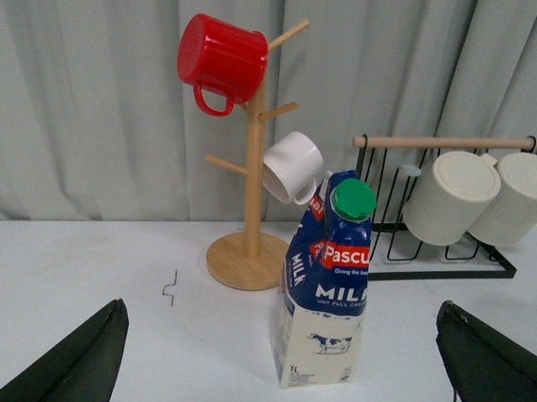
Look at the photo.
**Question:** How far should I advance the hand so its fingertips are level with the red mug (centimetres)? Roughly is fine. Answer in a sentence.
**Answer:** That'd be 30 centimeters.

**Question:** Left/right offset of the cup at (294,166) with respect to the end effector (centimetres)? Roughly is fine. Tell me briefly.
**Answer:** Around 6 centimeters right.

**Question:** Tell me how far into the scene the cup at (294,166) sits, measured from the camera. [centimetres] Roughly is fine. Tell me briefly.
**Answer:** Looks like 46 centimeters.

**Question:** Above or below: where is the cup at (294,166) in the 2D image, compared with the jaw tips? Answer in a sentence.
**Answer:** In the 2D image, the cup at (294,166) is above the jaw tips.

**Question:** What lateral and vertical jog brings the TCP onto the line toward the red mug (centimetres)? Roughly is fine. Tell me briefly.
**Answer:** Just 2 centimeters left and 3 centimeters up.

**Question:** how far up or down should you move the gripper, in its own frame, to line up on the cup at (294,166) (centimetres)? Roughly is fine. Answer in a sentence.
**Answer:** Go 10 centimeters down.

